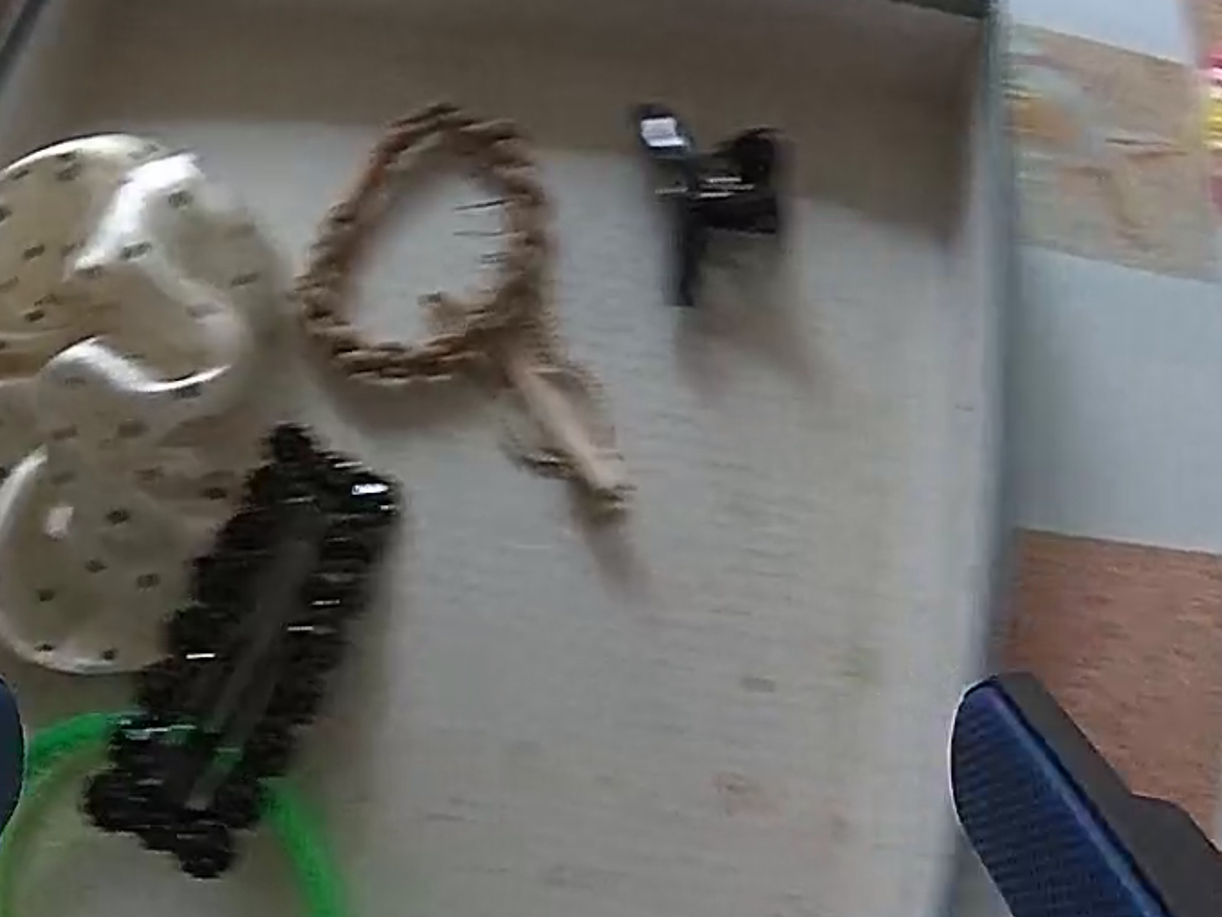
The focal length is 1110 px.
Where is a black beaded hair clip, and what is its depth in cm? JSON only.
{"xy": [201, 746], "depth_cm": 16.9}
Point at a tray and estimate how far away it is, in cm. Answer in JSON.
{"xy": [632, 778], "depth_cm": 18.8}
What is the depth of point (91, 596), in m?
0.194
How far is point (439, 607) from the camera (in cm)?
20.1
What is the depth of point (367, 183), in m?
0.229
